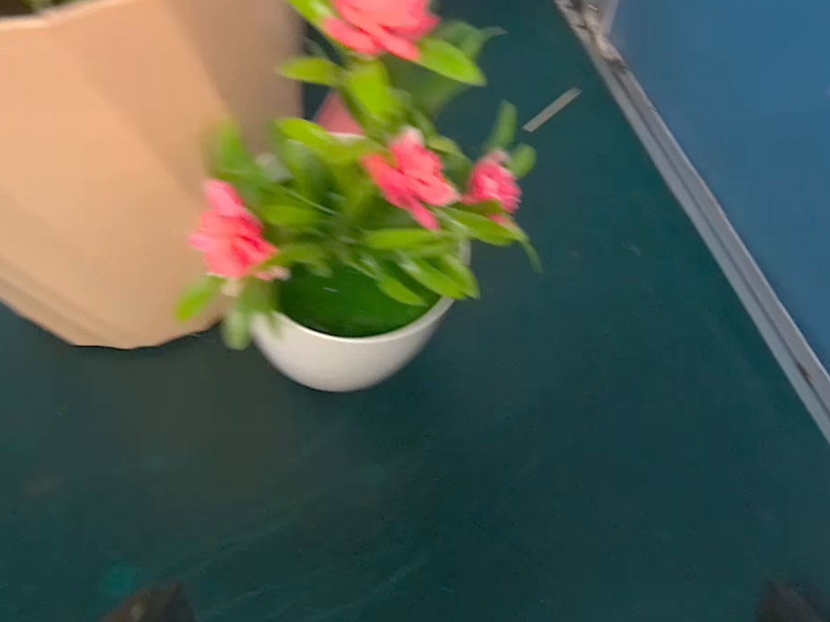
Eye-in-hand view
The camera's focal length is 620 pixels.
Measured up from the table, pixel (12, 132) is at 145mm.
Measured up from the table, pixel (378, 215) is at 130mm.
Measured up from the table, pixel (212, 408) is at 0mm.
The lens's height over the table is 283mm.
